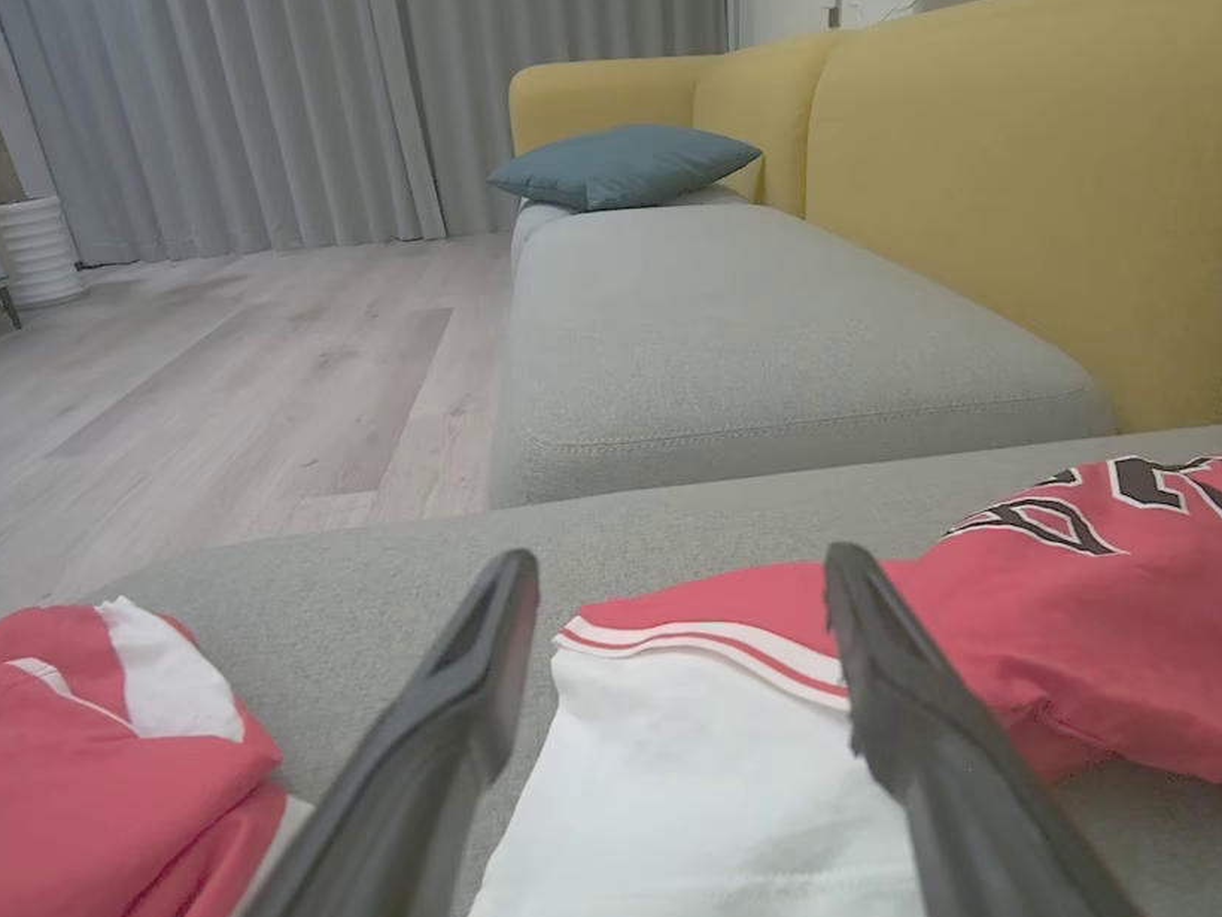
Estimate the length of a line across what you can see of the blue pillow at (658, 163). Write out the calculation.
Physical size ≈ 65.8 cm
Endpoints: (487, 180), (760, 153)
Apparent size = √((760 - 487)² + (180 - 153)²) = 274 px
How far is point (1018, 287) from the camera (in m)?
0.82
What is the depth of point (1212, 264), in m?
0.58
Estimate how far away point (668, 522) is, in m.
0.39
